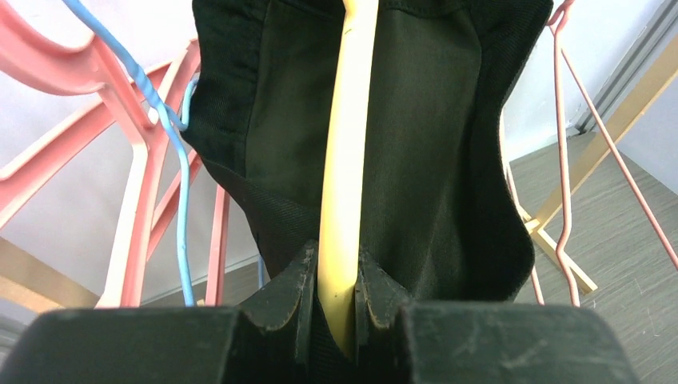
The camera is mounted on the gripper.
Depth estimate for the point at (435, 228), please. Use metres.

Somewhere near 0.177 m.

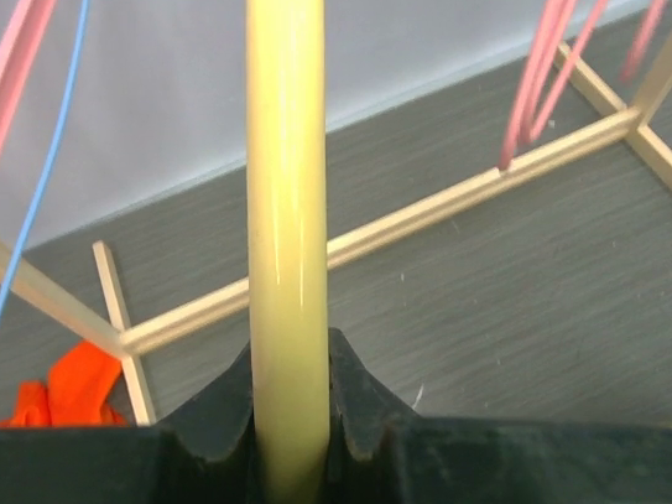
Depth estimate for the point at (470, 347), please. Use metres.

Somewhere near 0.522 m.

